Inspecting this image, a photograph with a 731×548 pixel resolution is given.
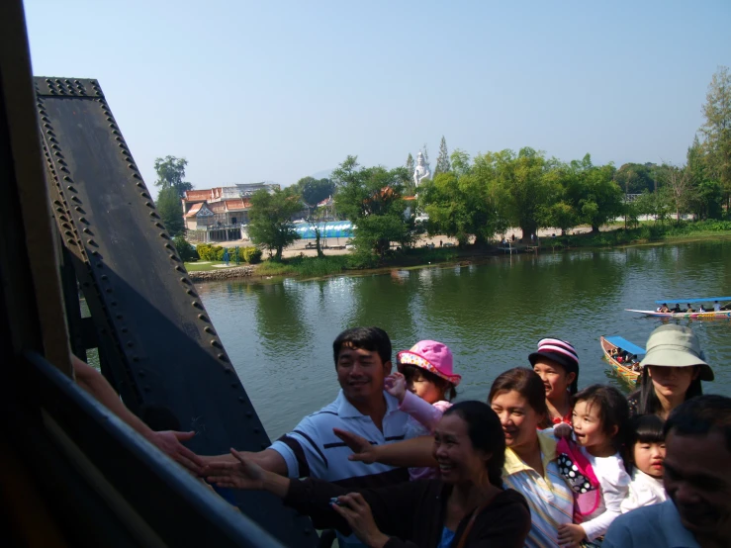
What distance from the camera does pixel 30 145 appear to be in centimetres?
120

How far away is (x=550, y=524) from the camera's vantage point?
1925mm

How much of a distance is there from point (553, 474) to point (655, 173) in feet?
201

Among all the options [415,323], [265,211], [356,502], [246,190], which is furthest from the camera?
[246,190]

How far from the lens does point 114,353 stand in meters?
2.40

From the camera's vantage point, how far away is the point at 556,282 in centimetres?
3105

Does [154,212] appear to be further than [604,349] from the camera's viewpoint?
No

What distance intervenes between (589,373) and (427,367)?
1587 centimetres

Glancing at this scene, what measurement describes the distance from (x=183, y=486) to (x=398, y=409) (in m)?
1.41

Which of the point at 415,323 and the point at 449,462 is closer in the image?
the point at 449,462

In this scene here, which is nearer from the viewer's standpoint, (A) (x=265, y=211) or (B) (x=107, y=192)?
(B) (x=107, y=192)

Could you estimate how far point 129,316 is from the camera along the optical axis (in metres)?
2.29

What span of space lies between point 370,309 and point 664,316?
11556mm

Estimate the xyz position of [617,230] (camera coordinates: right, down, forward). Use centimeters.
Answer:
(1810, -309, 4569)

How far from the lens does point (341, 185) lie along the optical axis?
4381cm

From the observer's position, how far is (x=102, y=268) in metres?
2.42

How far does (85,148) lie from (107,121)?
0.91 feet

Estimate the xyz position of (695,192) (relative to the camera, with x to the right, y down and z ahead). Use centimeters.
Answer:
(2507, -619, 4831)

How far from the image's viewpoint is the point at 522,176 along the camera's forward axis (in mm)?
45719

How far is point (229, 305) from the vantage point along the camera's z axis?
103 feet

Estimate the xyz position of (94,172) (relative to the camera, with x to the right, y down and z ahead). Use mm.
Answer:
(-1223, -458, 2873)

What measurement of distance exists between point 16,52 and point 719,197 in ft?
183

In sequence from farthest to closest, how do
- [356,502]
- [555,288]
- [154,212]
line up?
[555,288] > [154,212] > [356,502]
